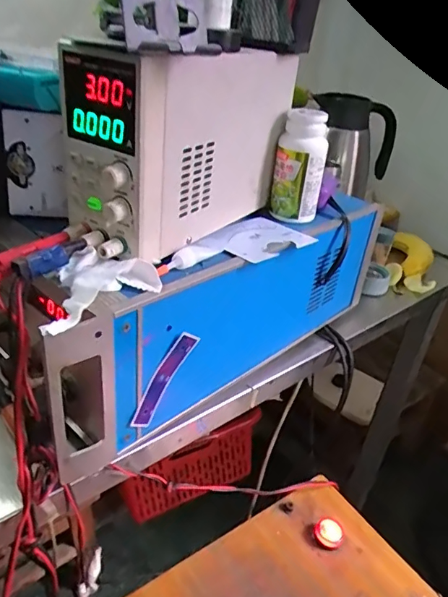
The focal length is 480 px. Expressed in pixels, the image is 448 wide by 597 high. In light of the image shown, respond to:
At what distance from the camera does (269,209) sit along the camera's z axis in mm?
529

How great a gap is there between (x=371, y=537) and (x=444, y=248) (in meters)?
1.130

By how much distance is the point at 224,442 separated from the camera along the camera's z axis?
1.016m

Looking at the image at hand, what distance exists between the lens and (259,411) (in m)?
1.053

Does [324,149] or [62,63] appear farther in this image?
[324,149]

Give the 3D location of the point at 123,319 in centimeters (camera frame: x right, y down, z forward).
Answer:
(-7.0, 1.5, 33.0)

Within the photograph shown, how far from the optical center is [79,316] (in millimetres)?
306

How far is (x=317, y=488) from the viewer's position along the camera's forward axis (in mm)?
539

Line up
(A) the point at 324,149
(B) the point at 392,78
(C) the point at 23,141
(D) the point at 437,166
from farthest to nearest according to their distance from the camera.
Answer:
(D) the point at 437,166 → (B) the point at 392,78 → (A) the point at 324,149 → (C) the point at 23,141

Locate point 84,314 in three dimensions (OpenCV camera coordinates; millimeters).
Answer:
(-90, 10, 306)

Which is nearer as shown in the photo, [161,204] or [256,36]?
[161,204]

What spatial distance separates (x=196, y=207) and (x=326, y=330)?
11.04 inches

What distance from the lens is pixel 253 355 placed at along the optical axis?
51.1 centimetres

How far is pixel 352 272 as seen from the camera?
0.600 metres

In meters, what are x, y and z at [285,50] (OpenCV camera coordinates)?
(0.055, -0.224, 0.430)

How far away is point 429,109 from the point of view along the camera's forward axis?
1235 mm

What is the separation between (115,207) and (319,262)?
26.1 centimetres

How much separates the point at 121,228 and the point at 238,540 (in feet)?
1.080

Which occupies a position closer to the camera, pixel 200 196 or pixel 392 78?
pixel 200 196

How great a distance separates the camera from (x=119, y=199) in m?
0.348

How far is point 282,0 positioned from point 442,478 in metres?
1.443

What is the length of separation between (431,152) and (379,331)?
33.00 inches

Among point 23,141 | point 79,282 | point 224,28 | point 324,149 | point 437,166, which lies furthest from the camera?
point 437,166
